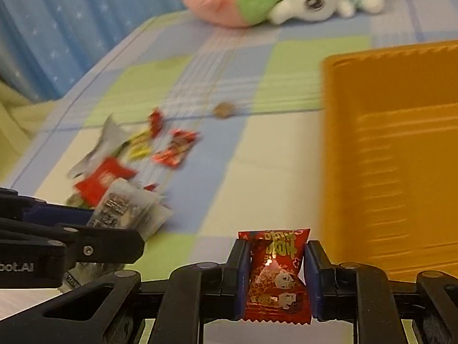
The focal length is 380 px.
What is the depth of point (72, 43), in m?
1.09
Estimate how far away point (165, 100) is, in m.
0.53
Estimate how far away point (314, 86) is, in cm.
46.1
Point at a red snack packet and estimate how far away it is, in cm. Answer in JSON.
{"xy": [276, 293], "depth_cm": 12.6}
